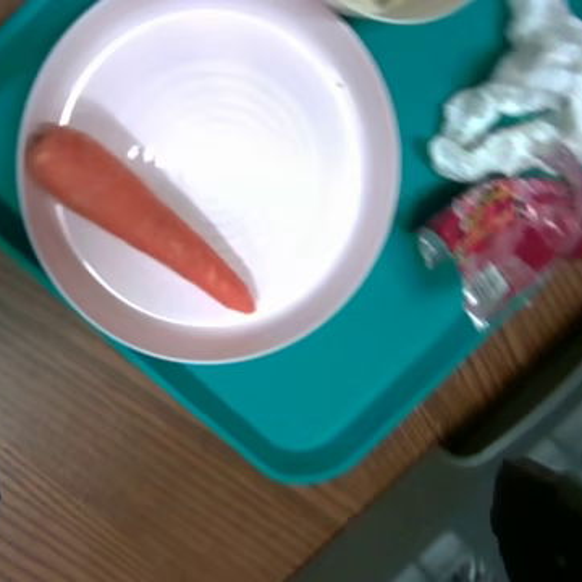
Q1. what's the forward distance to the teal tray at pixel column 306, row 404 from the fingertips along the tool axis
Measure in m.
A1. 0.190m

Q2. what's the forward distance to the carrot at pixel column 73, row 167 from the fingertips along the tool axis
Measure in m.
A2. 0.144m

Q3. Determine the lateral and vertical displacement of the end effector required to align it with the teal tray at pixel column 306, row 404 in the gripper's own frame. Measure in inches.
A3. Right 1.5in / down 5.2in

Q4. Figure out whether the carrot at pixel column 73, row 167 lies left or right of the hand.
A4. Left

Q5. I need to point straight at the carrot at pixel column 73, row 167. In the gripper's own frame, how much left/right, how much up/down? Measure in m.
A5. Left 0.070m / up 0.024m

